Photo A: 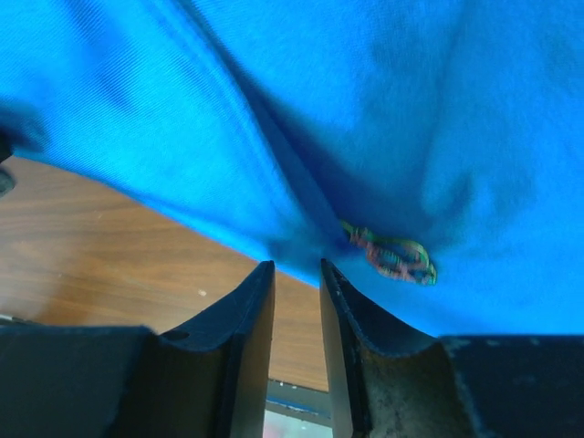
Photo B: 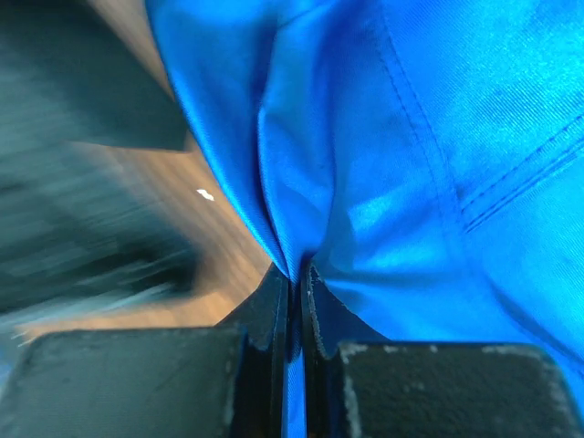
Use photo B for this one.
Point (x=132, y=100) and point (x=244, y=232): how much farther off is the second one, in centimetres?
5.9 cm
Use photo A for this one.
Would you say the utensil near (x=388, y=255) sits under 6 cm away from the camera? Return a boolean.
false
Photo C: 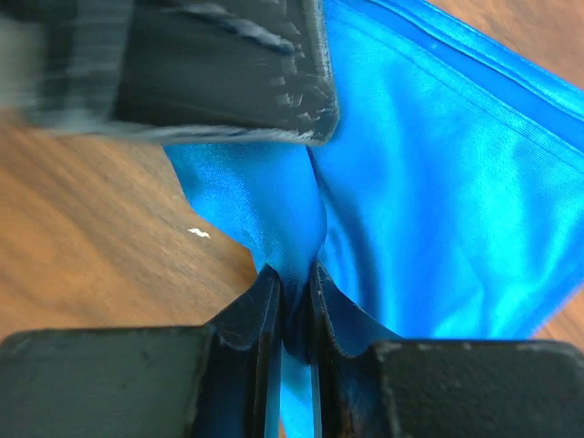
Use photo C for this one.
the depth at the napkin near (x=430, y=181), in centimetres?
14.6 cm
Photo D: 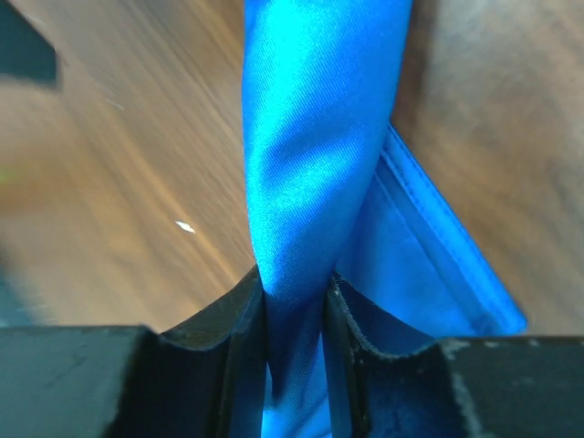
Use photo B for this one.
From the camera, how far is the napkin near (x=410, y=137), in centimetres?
12.0 cm
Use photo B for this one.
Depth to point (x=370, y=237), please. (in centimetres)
13.4 cm
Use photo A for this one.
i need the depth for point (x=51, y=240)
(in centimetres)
24.2 cm
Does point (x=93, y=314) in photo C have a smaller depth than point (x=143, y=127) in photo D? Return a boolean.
true
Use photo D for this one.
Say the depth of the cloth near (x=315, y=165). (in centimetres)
10.2 cm
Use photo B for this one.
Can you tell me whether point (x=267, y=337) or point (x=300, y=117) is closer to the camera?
point (x=267, y=337)
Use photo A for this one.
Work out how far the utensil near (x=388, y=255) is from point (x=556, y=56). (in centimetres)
8.3 cm
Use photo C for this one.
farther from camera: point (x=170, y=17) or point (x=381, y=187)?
point (x=381, y=187)
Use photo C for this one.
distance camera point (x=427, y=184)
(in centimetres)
14.7 cm
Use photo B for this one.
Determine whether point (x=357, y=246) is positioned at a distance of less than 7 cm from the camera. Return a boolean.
false
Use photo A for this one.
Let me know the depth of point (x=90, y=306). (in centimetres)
34.0 cm
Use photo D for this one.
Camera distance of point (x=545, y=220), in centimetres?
10.6 cm
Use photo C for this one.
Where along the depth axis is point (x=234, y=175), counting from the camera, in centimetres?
12.9 cm
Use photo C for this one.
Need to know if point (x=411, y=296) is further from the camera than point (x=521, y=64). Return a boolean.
true
